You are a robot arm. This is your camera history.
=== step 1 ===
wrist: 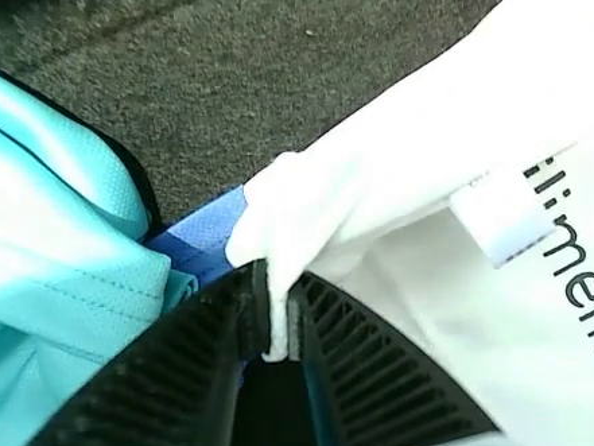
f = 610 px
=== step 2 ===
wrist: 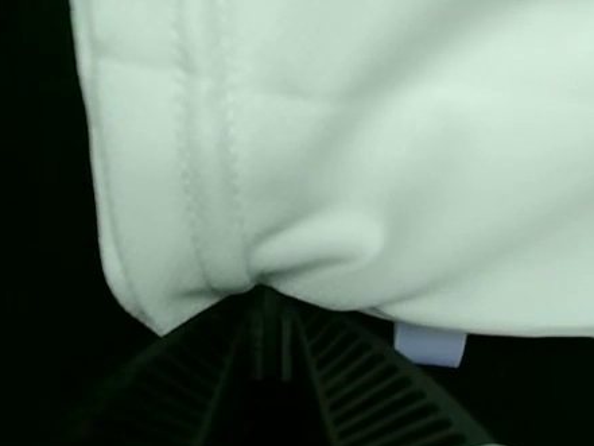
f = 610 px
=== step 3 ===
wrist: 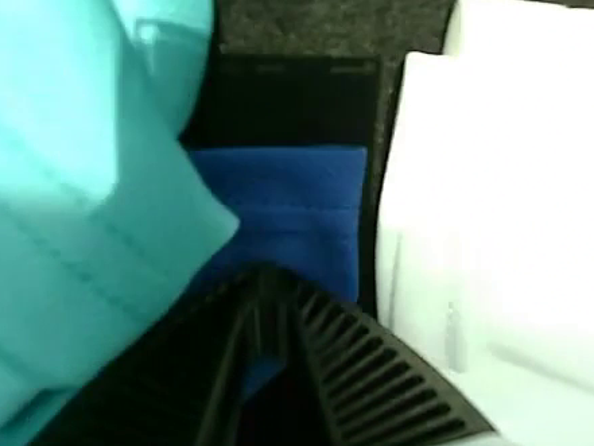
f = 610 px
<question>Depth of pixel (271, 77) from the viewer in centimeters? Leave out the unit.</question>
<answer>13.4</answer>
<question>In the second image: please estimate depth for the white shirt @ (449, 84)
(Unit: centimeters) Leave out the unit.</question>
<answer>13.2</answer>
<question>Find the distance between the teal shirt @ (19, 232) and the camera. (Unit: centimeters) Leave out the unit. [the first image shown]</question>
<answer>18.0</answer>
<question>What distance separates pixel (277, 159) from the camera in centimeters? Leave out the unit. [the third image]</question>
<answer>13.3</answer>
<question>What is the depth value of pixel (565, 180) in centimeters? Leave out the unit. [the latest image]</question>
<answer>13.4</answer>
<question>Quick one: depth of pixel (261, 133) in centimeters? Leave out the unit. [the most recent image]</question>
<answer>13.6</answer>
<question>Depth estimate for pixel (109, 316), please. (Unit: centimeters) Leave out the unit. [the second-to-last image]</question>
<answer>13.4</answer>
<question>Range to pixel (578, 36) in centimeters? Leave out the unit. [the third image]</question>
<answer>12.8</answer>
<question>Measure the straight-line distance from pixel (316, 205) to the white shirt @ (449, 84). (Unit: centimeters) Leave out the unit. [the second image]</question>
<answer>4.0</answer>
